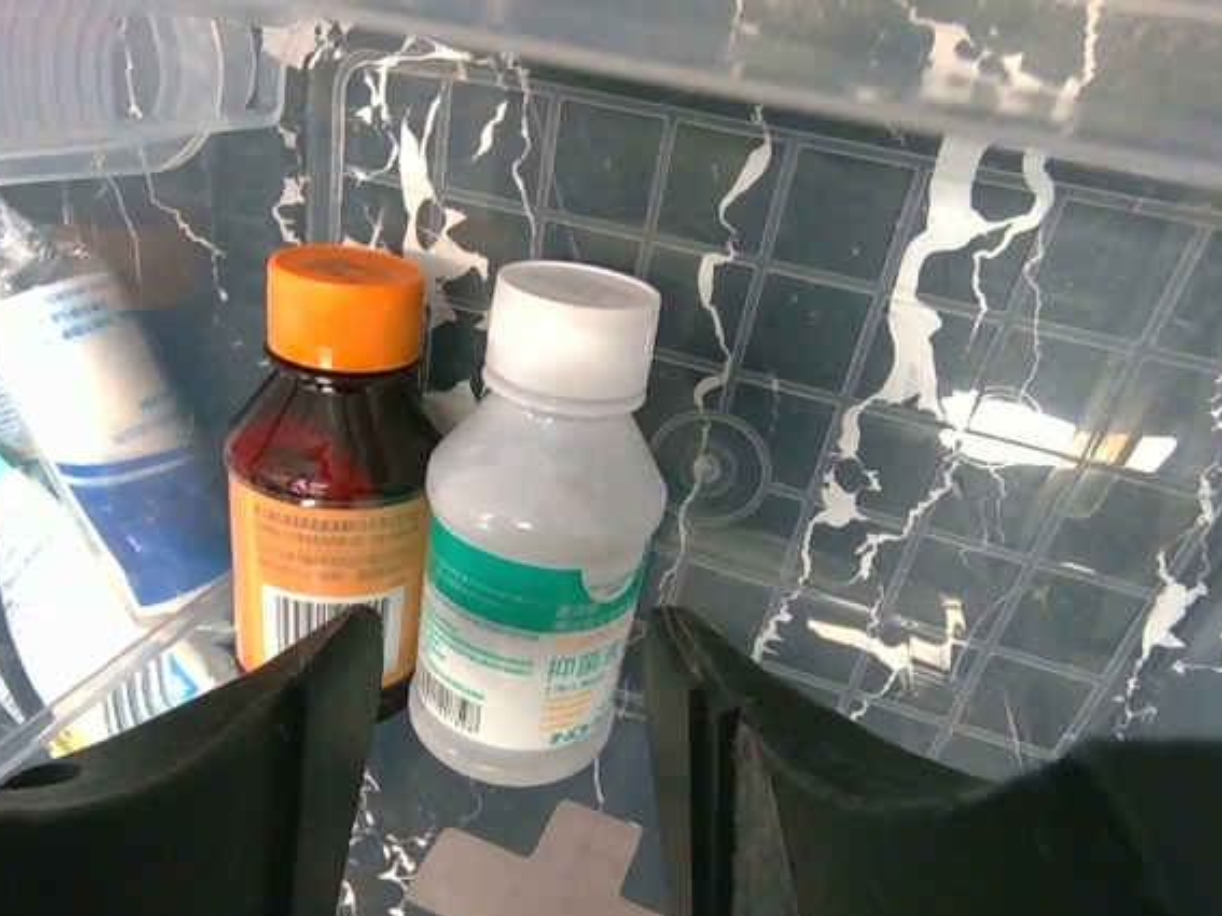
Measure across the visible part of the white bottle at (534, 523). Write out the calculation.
Actual size ≈ 4.2 cm
Endpoints: (427, 497), (647, 551)
Apparent size = √((647 - 427)² + (551 - 497)²) = 227 px
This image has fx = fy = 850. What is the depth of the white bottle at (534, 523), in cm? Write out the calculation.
Depth = focal length · actual size / apparent size = 850 · 4.2 / 227 = 15.7 cm
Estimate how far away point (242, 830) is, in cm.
7.7
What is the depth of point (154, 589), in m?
0.205
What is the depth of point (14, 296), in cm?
18.3
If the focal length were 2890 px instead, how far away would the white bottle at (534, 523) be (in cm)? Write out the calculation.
Depth = focal length · actual size / apparent size = 2890 · 4.2 / 227 = 53.5 cm
